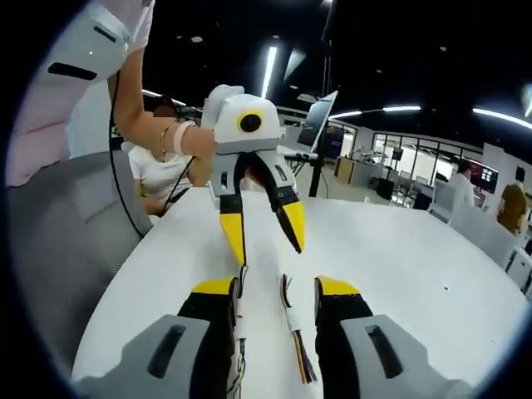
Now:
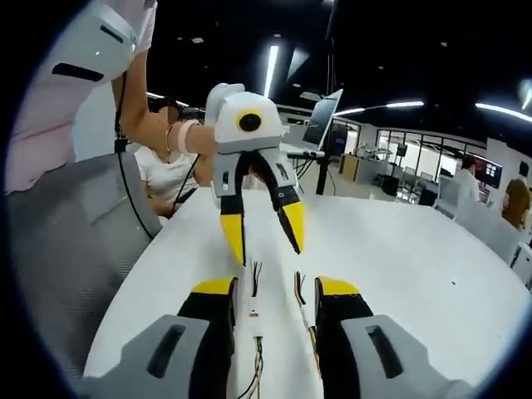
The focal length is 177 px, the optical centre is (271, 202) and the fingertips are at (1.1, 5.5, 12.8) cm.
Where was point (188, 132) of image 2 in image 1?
[184, 134]
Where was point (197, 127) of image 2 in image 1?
[193, 129]
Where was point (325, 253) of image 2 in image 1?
[319, 256]
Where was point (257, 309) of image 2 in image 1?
[241, 311]
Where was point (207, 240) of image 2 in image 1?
[205, 240]
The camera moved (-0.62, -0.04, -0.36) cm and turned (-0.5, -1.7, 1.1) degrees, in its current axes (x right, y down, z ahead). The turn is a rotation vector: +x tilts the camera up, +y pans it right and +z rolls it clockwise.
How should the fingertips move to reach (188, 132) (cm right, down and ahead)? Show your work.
Same point in image 1: (184, 134)
Lens distortion: too large to triangulate
Depth by eye ≈ 24.8 cm
Right of the camera ≈ -13.7 cm
Down from the camera ≈ -11.5 cm
Offset = (right, down, depth) − fingertips = (-13.7, -11.5, 24.8) − (1.1, 5.5, 12.8) = (-14.8, -17.0, 12.0) cm
If I closed now, would that point be between the fingertips? no
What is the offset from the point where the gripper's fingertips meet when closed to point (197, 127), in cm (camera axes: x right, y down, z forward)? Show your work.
Same point in image 1: (193, 129)
Lens distortion: too large to triangulate
Depth by eye ≈ 24.9 cm
Right of the camera ≈ -12.1 cm
Down from the camera ≈ -12.2 cm
Offset = (right, down, depth) − fingertips = (-12.1, -12.2, 24.9) − (1.1, 5.5, 12.8) = (-13.2, -17.7, 12.1) cm
If I closed now, would that point be between the fingertips? no
